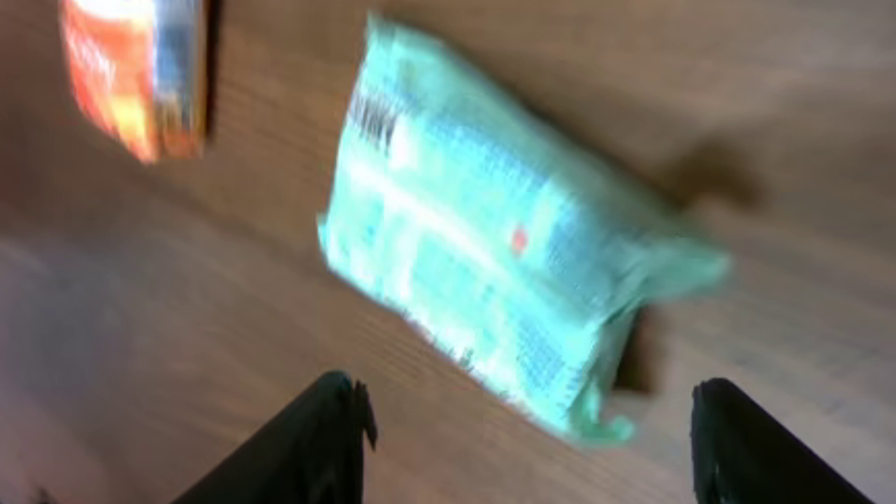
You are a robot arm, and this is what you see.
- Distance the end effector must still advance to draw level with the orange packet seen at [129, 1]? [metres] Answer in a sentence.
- The approach depth from the fingertips to the orange packet seen at [129, 1] is about 0.156 metres.
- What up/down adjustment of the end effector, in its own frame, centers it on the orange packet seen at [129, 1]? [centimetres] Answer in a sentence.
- The up/down move of the end effector in its own frame that lines it up with the orange packet seen at [129, 1] is 2.8 centimetres up.
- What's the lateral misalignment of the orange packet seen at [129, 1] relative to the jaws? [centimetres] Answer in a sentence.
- The sideways correction needed to align the end effector with the orange packet seen at [129, 1] is 14.2 centimetres to the left.
